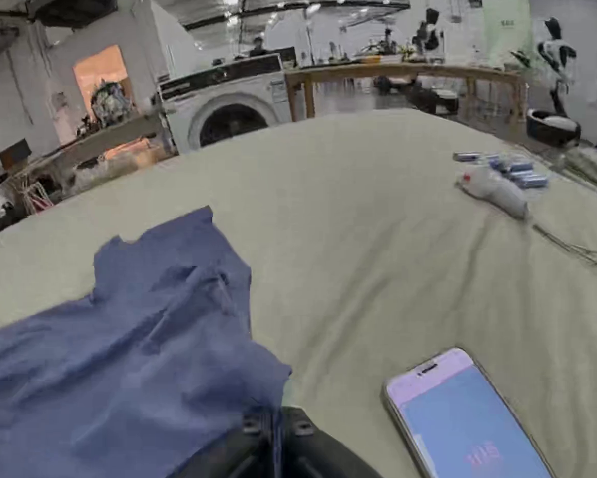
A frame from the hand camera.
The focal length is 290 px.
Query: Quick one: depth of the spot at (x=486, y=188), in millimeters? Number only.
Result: 362
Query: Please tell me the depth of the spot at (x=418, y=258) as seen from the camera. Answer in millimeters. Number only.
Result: 286
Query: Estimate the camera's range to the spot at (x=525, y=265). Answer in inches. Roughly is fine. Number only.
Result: 10
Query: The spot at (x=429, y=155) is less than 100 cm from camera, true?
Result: Yep.
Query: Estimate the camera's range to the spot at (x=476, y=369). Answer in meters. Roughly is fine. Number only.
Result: 0.17
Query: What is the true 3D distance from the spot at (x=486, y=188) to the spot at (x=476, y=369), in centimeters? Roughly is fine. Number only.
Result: 29
